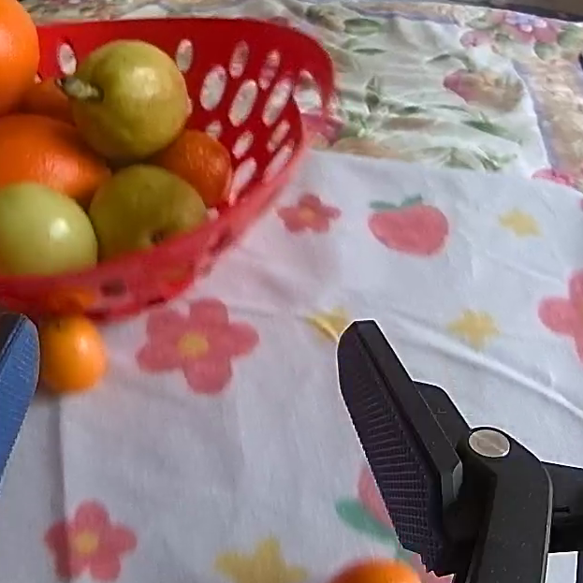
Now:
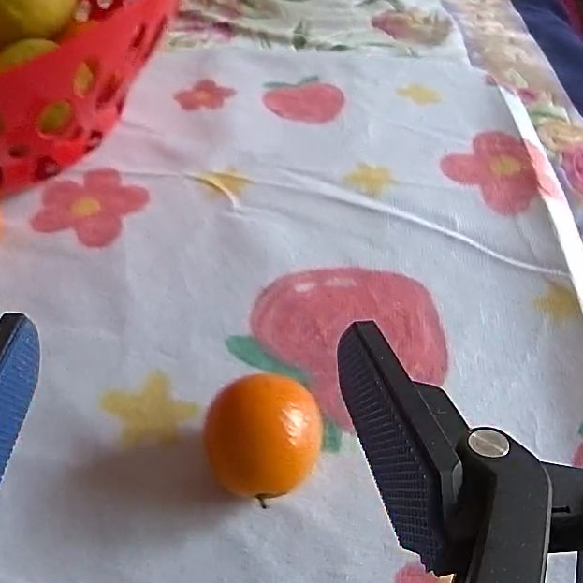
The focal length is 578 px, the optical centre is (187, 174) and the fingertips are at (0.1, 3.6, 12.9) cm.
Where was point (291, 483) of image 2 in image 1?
out of view
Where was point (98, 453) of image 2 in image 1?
out of view
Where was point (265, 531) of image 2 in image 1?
out of view
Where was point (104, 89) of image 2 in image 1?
[224, 238]
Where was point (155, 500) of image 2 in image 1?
out of view
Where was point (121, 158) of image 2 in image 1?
[227, 288]
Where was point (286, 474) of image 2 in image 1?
out of view
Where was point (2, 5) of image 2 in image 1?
[112, 126]
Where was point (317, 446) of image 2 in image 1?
out of view
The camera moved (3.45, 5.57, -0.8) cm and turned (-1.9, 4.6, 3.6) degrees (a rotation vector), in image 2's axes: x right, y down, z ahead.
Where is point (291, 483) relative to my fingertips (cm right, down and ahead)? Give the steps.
Same point in image 1: out of view, so can't triangulate
Estimated depth ≈ 14.2 cm
Right of the camera ≈ 2.9 cm
Down from the camera ≈ 8.6 cm
Offset = (right, down, depth) - fingertips = (2.9, 8.6, 14.2) - (0.1, 3.6, 12.9) = (2.8, 5.0, 1.3) cm
If I closed now, would that point be between the fingertips? no
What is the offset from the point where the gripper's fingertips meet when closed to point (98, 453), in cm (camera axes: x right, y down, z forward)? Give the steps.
Same point in image 1: out of view, so can't triangulate
Estimated depth ≈ 17.4 cm
Right of the camera ≈ -2.9 cm
Down from the camera ≈ 9.3 cm
Offset = (right, down, depth) - fingertips = (-2.9, 9.3, 17.4) - (0.1, 3.6, 12.9) = (-3.0, 5.7, 4.5) cm
If I closed now, would that point be between the fingertips? no
